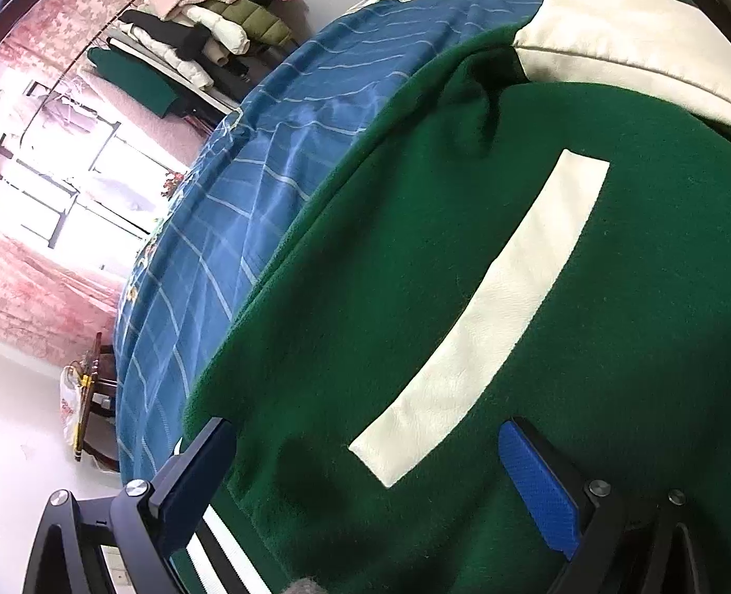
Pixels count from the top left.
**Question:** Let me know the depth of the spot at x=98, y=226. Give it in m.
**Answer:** 1.767 meters

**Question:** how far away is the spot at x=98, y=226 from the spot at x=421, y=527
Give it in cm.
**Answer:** 271.2 centimeters

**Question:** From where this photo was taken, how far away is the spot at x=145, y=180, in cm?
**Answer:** 232.1 centimeters

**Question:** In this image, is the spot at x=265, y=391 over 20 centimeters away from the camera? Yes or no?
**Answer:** no

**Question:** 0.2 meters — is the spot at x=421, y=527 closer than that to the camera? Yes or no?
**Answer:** yes

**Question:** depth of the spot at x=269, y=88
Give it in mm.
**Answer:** 452 millimeters

